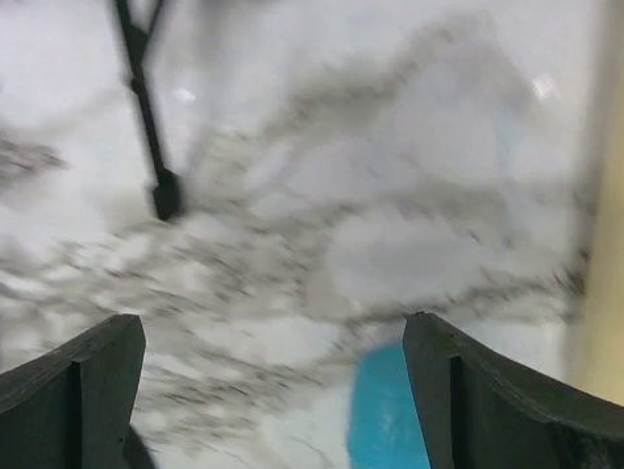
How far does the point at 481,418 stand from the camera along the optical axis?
0.297 ft

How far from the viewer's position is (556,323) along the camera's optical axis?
0.204 meters

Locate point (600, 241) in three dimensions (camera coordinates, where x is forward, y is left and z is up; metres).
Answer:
(0.178, -0.098, -0.003)

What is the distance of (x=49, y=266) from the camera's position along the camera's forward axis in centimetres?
27.8

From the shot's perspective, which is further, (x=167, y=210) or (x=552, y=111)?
(x=167, y=210)

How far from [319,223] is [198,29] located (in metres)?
0.098

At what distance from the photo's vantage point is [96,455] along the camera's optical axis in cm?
10.9

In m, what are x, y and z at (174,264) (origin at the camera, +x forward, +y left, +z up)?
(0.253, 0.068, -0.015)

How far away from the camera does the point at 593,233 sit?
194mm

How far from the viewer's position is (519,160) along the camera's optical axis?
19.6 cm

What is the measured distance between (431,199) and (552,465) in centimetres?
15.1

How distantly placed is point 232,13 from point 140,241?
0.116 metres

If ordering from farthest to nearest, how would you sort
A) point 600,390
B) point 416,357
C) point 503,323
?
point 503,323 > point 600,390 > point 416,357

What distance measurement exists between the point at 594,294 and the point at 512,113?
7.1cm

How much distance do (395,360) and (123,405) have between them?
119 mm

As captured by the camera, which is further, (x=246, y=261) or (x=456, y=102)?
(x=246, y=261)

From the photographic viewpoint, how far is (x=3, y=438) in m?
0.074

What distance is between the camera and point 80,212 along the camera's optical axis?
0.264 m

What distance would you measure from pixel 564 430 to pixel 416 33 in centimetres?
16.6

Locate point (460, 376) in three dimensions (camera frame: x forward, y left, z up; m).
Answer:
(0.101, -0.029, -0.028)

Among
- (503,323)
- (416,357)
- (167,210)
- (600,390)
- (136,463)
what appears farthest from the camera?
(136,463)

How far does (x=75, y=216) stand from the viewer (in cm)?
26.5

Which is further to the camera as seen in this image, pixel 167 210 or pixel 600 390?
pixel 167 210
